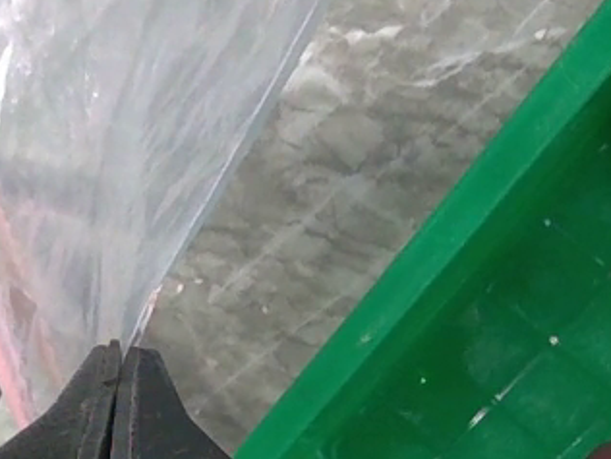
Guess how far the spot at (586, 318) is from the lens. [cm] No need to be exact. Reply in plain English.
The spot at (586, 318) is at a depth of 27 centimetres.
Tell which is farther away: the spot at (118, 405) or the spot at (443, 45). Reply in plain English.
Between the spot at (443, 45) and the spot at (118, 405), the one that lies farther from the camera is the spot at (443, 45).
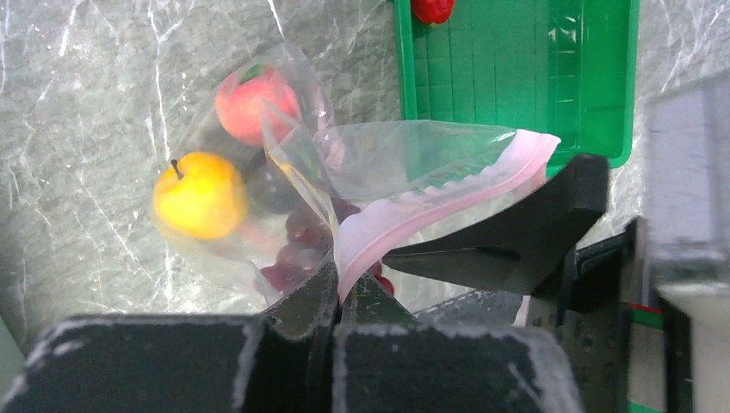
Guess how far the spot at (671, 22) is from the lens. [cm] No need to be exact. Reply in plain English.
The spot at (671, 22) is at a depth of 44 centimetres.
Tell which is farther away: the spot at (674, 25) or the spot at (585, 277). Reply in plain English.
Between the spot at (585, 277) and the spot at (674, 25), the one that lies farther from the camera is the spot at (674, 25).
